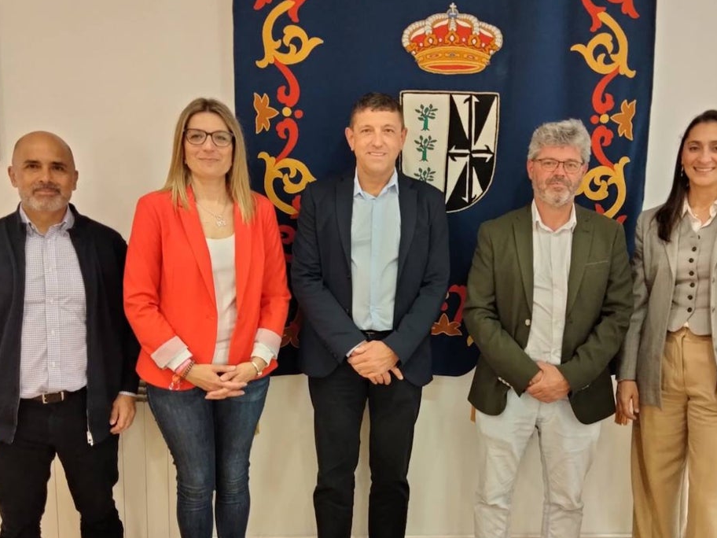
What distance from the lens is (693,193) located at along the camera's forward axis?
1.95 metres

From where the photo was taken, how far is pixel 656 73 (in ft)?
7.53

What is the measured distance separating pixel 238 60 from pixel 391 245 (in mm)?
890

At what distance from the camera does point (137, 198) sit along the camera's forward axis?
7.70 ft

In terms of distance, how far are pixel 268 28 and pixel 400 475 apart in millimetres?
1690

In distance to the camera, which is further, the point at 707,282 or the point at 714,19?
the point at 714,19

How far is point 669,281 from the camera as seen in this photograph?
1920mm

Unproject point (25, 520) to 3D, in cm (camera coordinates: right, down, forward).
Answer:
(-105, 80, 192)

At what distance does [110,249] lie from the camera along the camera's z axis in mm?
1989

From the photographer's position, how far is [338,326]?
198cm

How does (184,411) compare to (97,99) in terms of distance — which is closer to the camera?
(184,411)

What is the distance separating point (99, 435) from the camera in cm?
193

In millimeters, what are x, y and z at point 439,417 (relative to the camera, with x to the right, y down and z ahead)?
(338, 613, 2435)

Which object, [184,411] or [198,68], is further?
[198,68]

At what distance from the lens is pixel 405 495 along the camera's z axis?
2.17 metres

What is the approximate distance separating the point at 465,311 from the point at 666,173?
1045 millimetres

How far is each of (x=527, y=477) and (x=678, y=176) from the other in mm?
1343

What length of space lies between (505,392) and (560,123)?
930 mm

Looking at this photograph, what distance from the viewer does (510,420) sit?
6.68ft

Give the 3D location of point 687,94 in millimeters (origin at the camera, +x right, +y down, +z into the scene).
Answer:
(1293, -684, 2298)

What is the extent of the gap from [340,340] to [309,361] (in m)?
0.19
